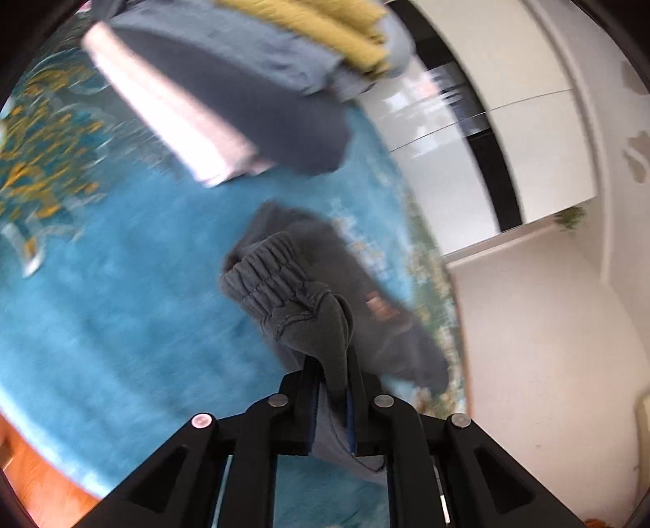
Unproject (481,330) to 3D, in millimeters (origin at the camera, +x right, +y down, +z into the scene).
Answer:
(1787, 531, 2494)

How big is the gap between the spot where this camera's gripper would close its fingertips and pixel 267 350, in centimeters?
11.5

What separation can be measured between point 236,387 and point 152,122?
0.26 metres

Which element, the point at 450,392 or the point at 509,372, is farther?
the point at 509,372

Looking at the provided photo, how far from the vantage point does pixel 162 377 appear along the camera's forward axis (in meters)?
0.14

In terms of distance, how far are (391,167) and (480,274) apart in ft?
8.56

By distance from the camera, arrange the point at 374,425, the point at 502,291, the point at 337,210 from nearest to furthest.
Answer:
the point at 374,425
the point at 337,210
the point at 502,291

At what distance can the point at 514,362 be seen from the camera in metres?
1.96

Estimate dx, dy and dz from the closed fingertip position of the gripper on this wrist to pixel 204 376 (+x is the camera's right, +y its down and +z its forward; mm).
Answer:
(-96, 37, 39)

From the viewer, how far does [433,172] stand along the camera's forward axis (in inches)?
63.19

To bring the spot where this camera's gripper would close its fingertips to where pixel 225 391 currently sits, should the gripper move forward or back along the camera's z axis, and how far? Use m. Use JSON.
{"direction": "forward", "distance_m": 0.049}

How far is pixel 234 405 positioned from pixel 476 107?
200.1 centimetres

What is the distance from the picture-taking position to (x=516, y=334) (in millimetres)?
2139

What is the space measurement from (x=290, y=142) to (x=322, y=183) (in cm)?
30.8

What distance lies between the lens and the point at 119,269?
0.14 m

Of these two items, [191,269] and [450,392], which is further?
[450,392]

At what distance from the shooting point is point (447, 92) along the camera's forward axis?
1.17 metres

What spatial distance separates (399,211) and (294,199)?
0.67m

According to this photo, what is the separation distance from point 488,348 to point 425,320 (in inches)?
87.84

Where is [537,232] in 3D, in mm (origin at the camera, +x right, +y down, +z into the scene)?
(3055, -751, 2635)

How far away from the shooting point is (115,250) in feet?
0.45

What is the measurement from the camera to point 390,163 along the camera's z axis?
3.986 ft

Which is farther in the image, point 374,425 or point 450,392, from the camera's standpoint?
point 450,392

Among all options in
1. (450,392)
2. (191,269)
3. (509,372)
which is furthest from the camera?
(509,372)

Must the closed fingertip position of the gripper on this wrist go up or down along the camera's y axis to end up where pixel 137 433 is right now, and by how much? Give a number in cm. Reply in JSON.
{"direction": "down", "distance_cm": 6.6}

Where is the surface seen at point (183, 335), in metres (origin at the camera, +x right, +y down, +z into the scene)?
(-0.111, 0.040, 0.168)

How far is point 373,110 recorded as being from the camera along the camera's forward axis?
54.40 inches
